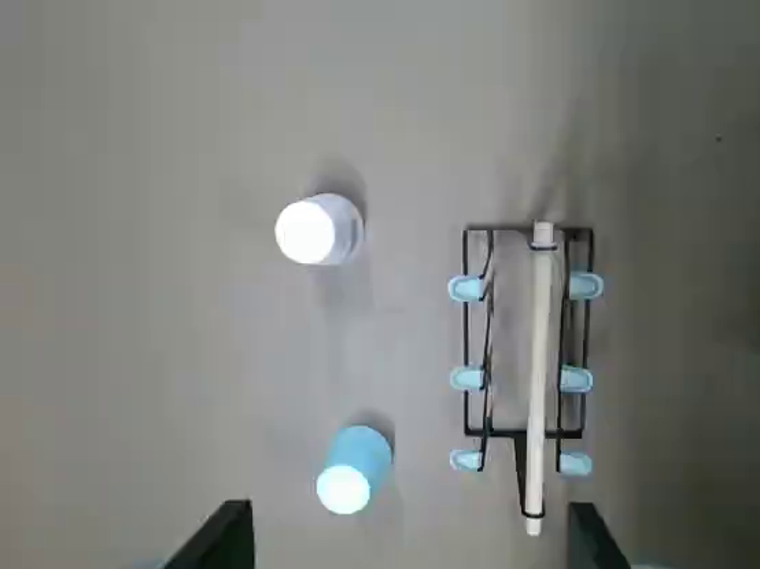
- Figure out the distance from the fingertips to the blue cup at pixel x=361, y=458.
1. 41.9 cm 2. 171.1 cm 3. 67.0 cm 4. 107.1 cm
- 1
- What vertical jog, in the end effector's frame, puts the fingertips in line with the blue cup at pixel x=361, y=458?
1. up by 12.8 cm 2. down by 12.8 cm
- 2
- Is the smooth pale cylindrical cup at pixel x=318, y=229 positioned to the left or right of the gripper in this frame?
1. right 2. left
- 2
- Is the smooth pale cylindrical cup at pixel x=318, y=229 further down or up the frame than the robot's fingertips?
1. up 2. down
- 1
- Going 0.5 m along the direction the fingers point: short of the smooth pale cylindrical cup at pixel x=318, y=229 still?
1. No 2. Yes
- 1
